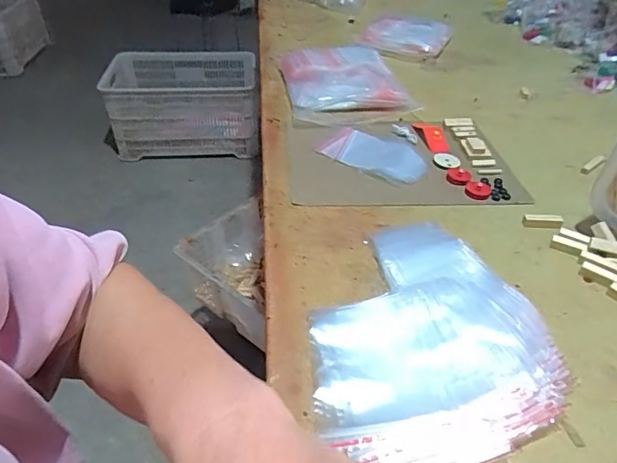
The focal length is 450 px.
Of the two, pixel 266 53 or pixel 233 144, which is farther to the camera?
pixel 233 144

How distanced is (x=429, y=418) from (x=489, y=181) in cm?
34.8

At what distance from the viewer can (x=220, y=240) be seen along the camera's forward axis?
1.145m

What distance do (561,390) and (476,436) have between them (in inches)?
3.26

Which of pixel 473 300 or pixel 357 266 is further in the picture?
pixel 357 266

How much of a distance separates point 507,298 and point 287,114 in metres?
0.428

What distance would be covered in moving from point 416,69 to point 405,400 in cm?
77.5

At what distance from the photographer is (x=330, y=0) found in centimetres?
120.2

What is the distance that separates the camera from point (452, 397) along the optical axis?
318 mm

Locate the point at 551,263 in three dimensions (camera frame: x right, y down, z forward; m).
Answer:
(0.244, 0.032, 0.453)

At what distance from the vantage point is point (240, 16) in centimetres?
227.5

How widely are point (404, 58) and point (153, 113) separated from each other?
50.33 inches

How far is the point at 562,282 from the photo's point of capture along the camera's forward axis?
430mm

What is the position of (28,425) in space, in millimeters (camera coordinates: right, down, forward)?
(-168, 117, 271)

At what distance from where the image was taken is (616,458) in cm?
30.2

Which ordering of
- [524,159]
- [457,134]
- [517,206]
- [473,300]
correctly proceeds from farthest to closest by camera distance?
[524,159] → [457,134] → [517,206] → [473,300]

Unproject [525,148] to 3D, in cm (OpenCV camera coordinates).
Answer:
(37.3, -14.3, 77.6)

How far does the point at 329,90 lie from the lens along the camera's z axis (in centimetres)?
72.5

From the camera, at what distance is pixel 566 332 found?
385 mm

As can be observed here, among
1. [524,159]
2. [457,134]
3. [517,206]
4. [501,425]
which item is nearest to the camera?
[501,425]

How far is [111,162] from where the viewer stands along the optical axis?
1881 millimetres

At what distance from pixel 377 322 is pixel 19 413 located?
0.838 feet

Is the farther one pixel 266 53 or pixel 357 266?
pixel 266 53
